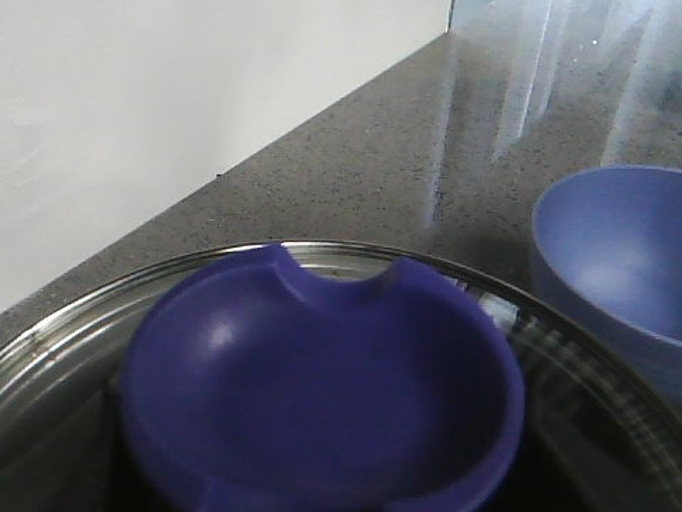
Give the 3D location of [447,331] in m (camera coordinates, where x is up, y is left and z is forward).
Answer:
(-0.011, -0.015, 0.102)

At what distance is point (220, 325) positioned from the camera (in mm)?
105

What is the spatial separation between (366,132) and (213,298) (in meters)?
0.462

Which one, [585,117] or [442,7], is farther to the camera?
[442,7]

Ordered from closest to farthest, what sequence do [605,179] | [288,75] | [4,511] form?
[4,511], [605,179], [288,75]

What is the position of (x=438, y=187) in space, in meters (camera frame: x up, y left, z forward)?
(0.049, -0.070, 0.501)

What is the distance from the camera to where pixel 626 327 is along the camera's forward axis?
319 millimetres

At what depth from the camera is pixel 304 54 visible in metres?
0.526

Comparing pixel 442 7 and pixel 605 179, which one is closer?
pixel 605 179

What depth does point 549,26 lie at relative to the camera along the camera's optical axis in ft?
2.477

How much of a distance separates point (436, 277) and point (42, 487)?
60mm

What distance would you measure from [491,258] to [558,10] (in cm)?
47.7

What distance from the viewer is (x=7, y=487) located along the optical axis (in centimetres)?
7.5

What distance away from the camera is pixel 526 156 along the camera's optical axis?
1.780 feet

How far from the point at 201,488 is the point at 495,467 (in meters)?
0.034

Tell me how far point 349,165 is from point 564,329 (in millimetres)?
343

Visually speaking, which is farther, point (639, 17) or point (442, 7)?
point (639, 17)

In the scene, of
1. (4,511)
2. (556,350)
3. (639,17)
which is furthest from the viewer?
(639,17)

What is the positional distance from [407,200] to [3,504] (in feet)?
1.400

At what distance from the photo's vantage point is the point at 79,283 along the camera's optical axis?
0.394 m

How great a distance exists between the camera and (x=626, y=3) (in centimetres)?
82.4

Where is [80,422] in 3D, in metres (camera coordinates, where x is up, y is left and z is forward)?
(-0.021, 0.033, 0.089)

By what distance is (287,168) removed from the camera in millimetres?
506
